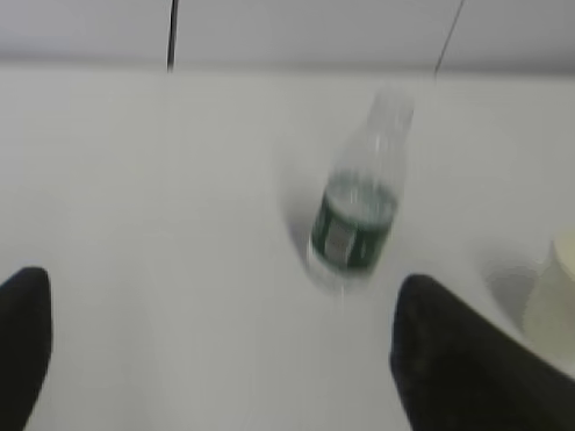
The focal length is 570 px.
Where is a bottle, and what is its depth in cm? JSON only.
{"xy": [358, 202], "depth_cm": 42.3}
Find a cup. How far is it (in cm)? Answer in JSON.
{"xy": [566, 294], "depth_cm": 40.4}
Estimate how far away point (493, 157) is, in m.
0.654
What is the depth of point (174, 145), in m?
0.615
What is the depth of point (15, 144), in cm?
58.8
